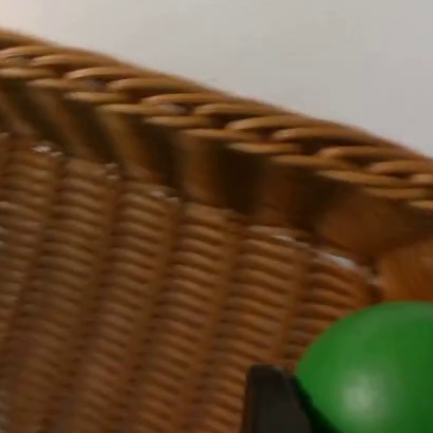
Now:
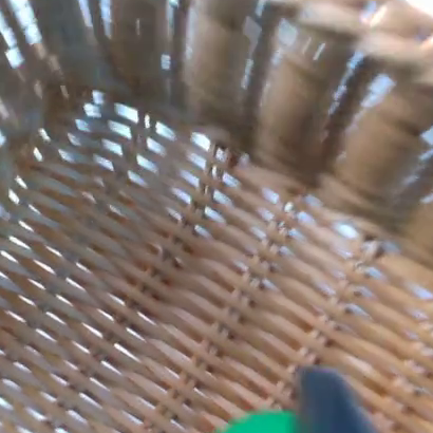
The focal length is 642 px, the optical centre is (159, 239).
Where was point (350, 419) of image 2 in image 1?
on the gripper
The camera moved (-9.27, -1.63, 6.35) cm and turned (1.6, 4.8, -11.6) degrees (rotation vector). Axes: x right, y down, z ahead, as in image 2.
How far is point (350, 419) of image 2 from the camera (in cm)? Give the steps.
Same point in image 1: it moves with the camera, so can't triangulate
Depth ≈ 9.7 cm
